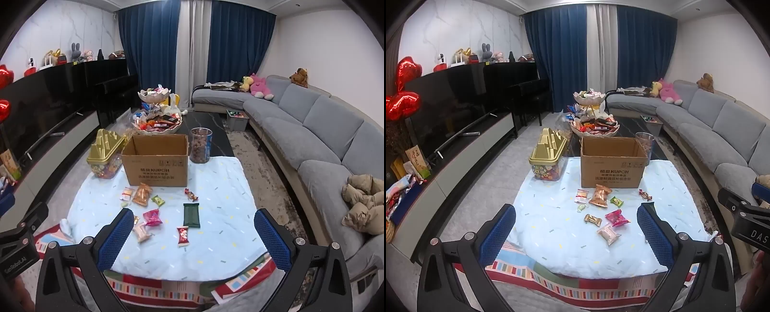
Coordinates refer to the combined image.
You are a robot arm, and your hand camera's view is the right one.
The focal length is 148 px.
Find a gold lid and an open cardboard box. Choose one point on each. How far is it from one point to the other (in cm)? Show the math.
Gold lid: at (548, 156), depth ≈ 56.3 cm
Open cardboard box: at (612, 168), depth ≈ 50.3 cm
Gap across the image ≈ 23.7 cm
Depth gap = 56.3 - 50.3 = 6.0 cm
Straight-line distance = sqrt(gap across the image^2 + depth gap^2) = sqrt(23.7^2 + 6.0^2) = 24.4 cm
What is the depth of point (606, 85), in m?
2.529
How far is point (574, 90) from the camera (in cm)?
256.0
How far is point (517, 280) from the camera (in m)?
0.246
